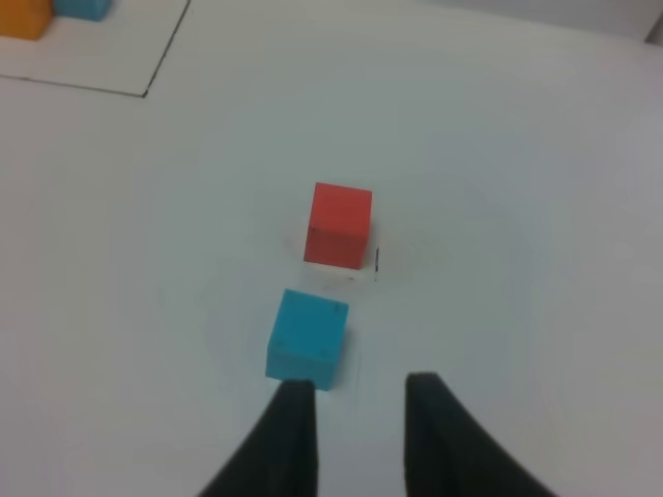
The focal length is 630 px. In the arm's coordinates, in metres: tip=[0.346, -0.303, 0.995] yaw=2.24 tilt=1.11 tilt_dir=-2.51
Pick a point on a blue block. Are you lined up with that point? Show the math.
Blue block: pixel (308, 338)
Where the gripper would land if lowered vertically: below the image
Error right in the image ≈ 0.008 m
Error up in the image ≈ 0.142 m
Image right, in the arm's axes = (cos(yaw), sin(yaw)) = (cos(2.24), sin(2.24)) = (-0.620, 0.784)
Image up, in the arm's axes = (-sin(yaw), cos(yaw)) = (-0.784, -0.620)
Move = error right × image right + error up × image up = 0.008 × (-0.620, 0.784) + 0.142 × (-0.784, -0.620) = (-0.116, -0.082) m
New position = tip + move = (0.346, -0.303) + (-0.116, -0.082) = (0.230, -0.385) m
Length of the move = √((-0.116)² + (-0.082)²) = 0.142 m
Lined up (within 0.02 m)? 0.142 ≥ 0.02, so no
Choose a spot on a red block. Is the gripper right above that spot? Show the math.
Red block: pixel (339, 224)
Where the gripper would land if lowered vertically: below the image
Error right in the image ≈ 0.027 m
Error up in the image ≈ 0.224 m
Image right, in the arm's axes = (cos(yaw), sin(yaw)) = (cos(2.24), sin(2.24)) = (-0.620, 0.784)
Image up, in the arm's axes = (-sin(yaw), cos(yaw)) = (-0.784, -0.620)
Move = error right × image right + error up × image up = 0.027 × (-0.620, 0.784) + 0.224 × (-0.784, -0.620) = (-0.192, -0.118) m
New position = tip + move = (0.346, -0.303) + (-0.192, -0.118) = (0.154, -0.421) m
Length of the move = √((-0.192)² + (-0.118)²) = 0.225 m
Lined up (within 0.02 m)? 0.225 ≥ 0.02, so no
